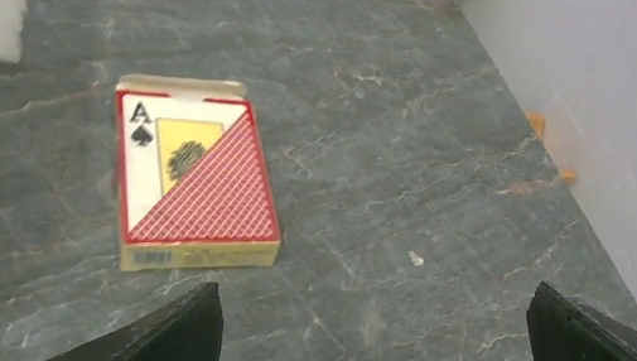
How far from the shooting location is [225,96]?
0.295 m

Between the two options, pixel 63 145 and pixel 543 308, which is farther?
pixel 63 145

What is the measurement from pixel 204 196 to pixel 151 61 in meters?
0.117

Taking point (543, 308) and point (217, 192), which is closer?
point (543, 308)

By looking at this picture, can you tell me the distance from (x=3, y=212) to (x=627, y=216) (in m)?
0.383

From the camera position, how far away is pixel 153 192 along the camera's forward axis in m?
0.242

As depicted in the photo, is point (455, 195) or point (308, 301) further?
point (455, 195)

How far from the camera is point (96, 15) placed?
34.1cm

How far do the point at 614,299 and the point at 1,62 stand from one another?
0.363 meters

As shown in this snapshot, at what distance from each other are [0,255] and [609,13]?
420 millimetres

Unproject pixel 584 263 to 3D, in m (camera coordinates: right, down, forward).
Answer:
(0.169, 0.052, 0.326)

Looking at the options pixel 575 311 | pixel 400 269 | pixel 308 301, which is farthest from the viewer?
pixel 400 269

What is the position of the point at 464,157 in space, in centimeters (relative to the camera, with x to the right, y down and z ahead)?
(9.9, -1.6, 36.0)

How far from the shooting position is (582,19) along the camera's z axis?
430 millimetres

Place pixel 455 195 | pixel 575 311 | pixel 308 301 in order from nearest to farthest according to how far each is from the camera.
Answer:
1. pixel 575 311
2. pixel 308 301
3. pixel 455 195

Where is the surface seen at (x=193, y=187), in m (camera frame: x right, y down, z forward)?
(-0.054, 0.004, 0.250)

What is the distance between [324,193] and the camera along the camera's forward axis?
300 mm

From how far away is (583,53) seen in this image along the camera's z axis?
427 millimetres

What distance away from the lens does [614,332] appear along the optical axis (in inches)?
3.80

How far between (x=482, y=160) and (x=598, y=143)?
117 mm

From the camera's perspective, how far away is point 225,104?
0.292m

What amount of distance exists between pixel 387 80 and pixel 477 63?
10.4 centimetres

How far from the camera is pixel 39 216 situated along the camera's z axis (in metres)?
0.243
